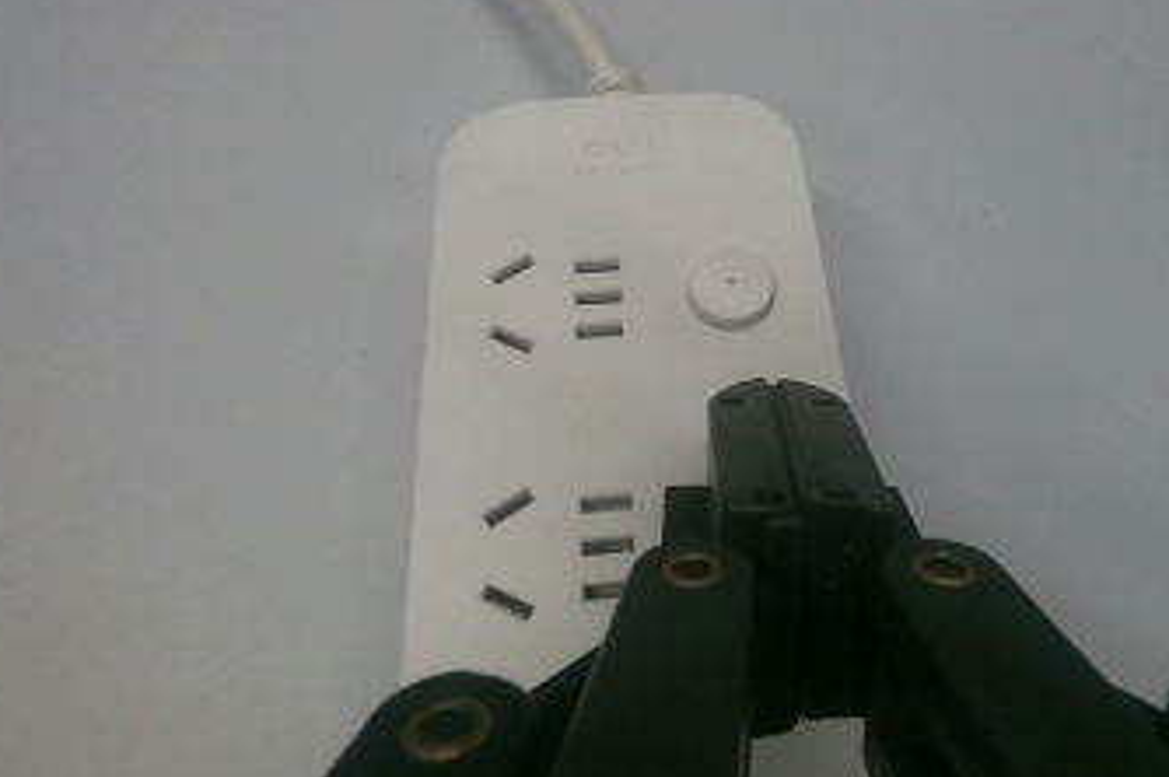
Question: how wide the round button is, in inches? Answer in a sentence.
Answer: The breadth of the round button is about 0.6 inches.

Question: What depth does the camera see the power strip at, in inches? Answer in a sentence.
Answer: Along the camera's viewing axis, the power strip is 4.7 inches out.

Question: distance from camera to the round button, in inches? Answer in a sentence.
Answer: In camera coordinates, the round button has a depth of 4.9 inches.

